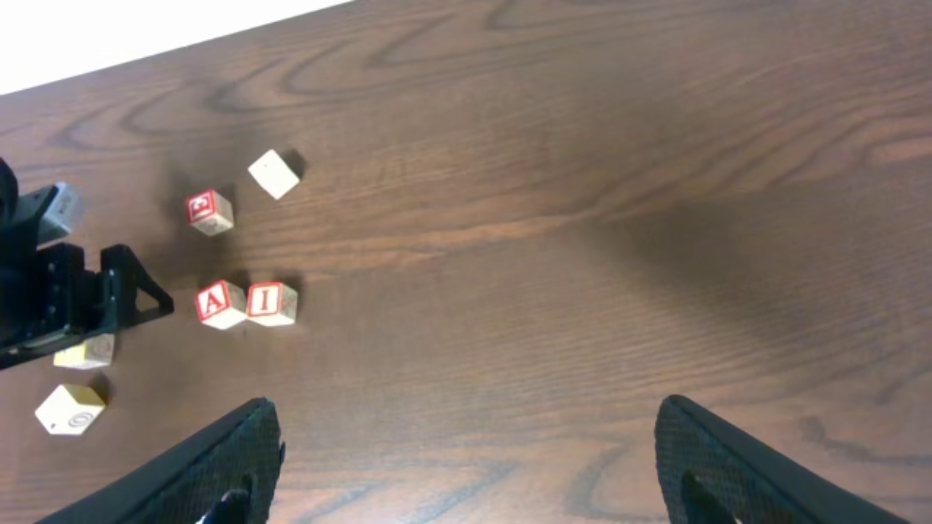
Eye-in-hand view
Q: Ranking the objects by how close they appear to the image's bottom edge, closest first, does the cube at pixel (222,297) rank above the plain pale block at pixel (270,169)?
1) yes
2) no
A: 1) yes
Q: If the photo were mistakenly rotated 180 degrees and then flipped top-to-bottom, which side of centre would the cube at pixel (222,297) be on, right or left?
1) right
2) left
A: 1) right
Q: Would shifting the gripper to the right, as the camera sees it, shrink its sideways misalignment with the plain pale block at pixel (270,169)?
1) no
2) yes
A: 1) no
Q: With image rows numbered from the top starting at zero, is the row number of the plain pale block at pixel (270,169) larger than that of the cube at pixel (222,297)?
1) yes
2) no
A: 2) no
